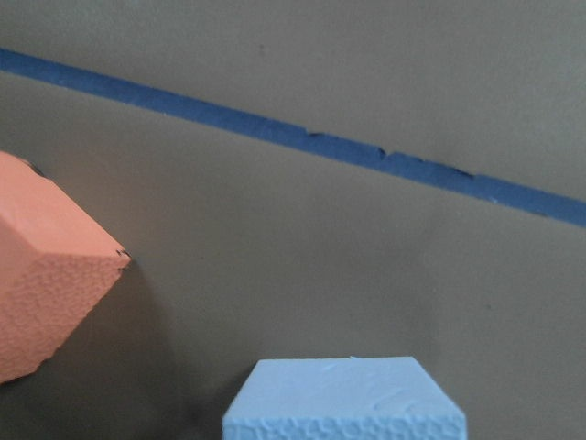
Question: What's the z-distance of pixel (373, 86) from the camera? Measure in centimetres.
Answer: ~17.5 cm

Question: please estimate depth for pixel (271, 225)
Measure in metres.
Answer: ~0.172 m

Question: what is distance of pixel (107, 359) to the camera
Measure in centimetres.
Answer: ~17.0 cm

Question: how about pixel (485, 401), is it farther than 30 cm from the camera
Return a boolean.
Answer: false

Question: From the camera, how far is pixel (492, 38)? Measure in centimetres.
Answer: ~17.4 cm

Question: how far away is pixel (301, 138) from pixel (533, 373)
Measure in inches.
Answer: ~5.0 in

